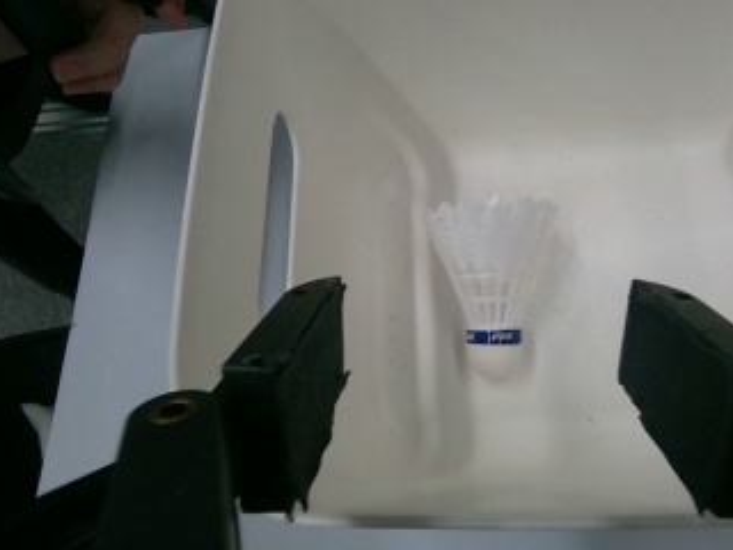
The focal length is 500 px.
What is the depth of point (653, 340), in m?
0.091
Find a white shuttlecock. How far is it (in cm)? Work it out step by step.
Location: (491, 234)
Opposite edges: (492, 200), (492, 344)
Apparent span = 344 − 200 = 144 px
Real span ≈ 6.7 cm
Depth = focal length × real span ÷ apparent span = 500 × 6.7 ÷ 144 = 23.3 cm
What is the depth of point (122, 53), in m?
0.236
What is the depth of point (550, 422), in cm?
22.9
